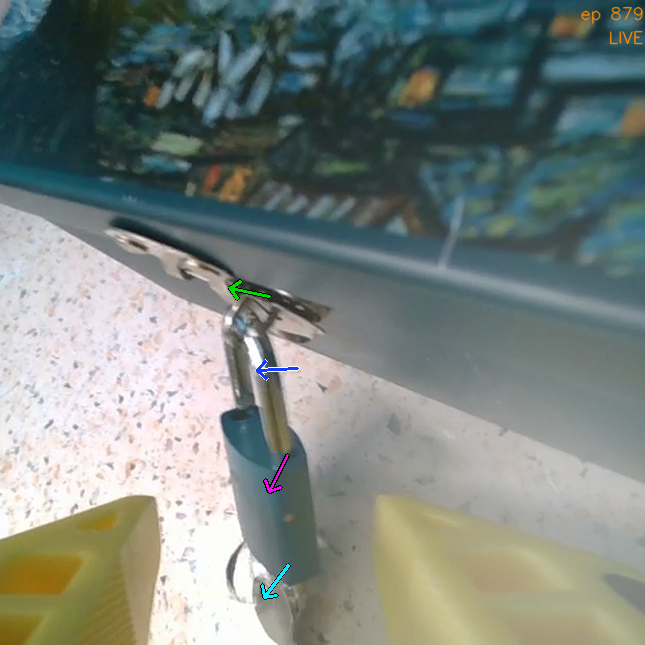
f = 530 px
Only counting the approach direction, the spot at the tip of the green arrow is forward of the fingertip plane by 1.2 centimeters.
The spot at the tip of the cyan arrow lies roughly 2.8 centimeters from the fingertips.
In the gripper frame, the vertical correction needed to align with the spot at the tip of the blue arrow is 2.9 centimeters up.
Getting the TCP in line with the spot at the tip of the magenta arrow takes 0.0 centimeters right and 0.9 centimeters up.
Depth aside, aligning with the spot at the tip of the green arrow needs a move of 0.6 centimeters left and 4.0 centimeters up.
